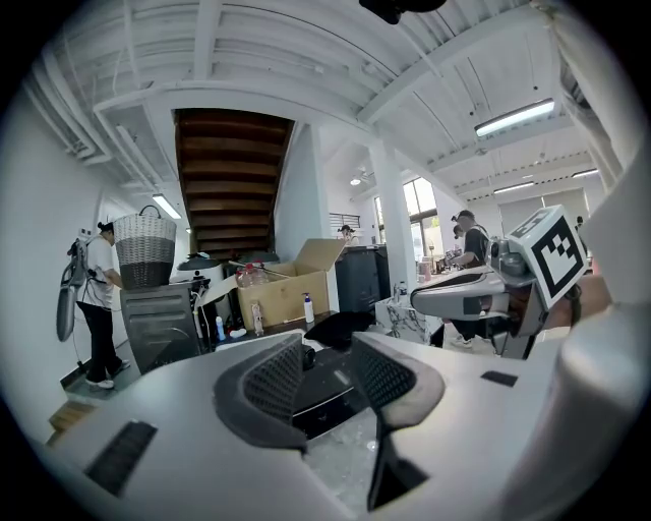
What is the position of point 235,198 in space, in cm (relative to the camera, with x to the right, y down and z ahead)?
(-131.0, -84.3, 190.6)

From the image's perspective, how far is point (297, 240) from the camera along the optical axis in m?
1.805

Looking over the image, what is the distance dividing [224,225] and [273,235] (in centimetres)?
91.4

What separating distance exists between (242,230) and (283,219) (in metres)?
0.740

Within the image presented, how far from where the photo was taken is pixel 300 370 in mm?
95

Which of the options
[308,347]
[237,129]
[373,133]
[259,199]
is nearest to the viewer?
[308,347]

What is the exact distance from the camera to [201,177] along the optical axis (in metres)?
1.446

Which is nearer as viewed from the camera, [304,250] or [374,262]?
[304,250]

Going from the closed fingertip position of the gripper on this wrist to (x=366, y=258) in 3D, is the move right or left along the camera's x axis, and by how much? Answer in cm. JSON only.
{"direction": "right", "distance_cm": 41.2}

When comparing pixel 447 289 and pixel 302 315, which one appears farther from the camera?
pixel 302 315

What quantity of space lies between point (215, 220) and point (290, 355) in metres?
2.537

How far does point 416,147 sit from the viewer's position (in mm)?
2064

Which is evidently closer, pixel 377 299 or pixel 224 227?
pixel 377 299

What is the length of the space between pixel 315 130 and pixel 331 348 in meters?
1.892

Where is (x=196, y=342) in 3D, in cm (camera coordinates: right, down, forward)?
(-66.4, 42.8, 57.9)

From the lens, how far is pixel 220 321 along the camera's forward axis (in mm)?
641

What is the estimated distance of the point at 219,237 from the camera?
212.7 centimetres

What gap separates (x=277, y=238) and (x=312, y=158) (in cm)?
165.3

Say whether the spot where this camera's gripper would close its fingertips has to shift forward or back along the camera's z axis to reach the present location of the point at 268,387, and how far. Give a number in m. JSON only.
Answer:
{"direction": "back", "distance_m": 0.045}

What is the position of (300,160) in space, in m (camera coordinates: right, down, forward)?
(-0.316, -1.138, 1.588)

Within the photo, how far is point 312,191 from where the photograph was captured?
1.391m

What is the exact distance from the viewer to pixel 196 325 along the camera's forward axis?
0.710 m

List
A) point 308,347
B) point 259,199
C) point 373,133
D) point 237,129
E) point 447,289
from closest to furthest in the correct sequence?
point 447,289 < point 308,347 < point 237,129 < point 373,133 < point 259,199

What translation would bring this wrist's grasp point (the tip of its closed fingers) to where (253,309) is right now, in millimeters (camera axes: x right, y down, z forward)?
(-398, 219, 631)

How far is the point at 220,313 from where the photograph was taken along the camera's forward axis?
1.294 m

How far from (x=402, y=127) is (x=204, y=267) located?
309.4cm

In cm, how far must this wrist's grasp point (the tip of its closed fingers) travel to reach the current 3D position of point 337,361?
46.7
